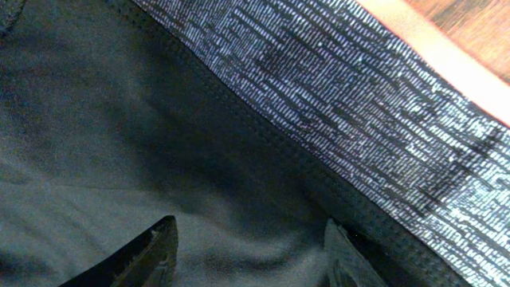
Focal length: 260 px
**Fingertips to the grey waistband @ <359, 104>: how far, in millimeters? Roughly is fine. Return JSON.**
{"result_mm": 60}

